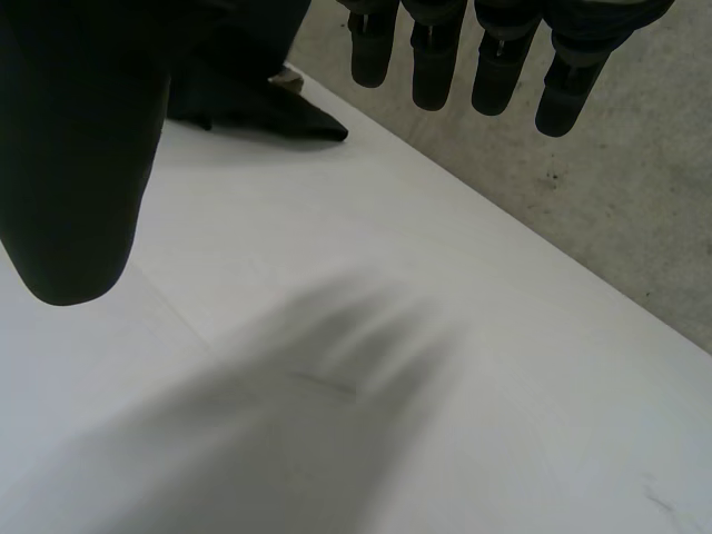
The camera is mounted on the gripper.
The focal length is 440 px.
Give me the depth of point (368, 481). A rough figure will do. -> Point (368, 481) appears at a camera distance of 8 inches.
Give me the depth of point (658, 130). A rough figure will do. -> Point (658, 130) appears at a camera distance of 21 inches.
Give me the depth of point (694, 151). A rough figure will do. -> Point (694, 151) appears at a camera distance of 21 inches.
Give me the depth of point (461, 475). A rough figure will do. -> Point (461, 475) appears at a camera distance of 8 inches.
Give me the depth of point (462, 183). A rough figure will do. -> Point (462, 183) appears at a camera distance of 25 inches.
Give me the depth of point (371, 497). A rough figure will do. -> Point (371, 497) appears at a camera distance of 7 inches.
Please compute the straight-line distance between point (462, 183) and point (368, 481). A rough figure will do. -> The straight-line distance between point (462, 183) and point (368, 481) is 21 inches.
